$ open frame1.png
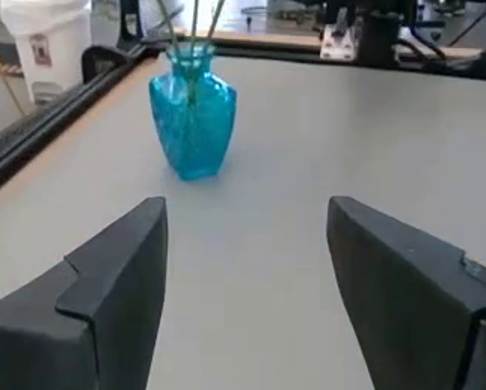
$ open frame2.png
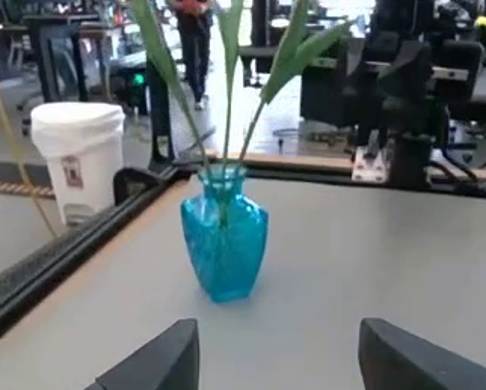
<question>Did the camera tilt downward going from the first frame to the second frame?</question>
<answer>no</answer>
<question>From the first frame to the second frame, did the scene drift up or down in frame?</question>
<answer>down</answer>
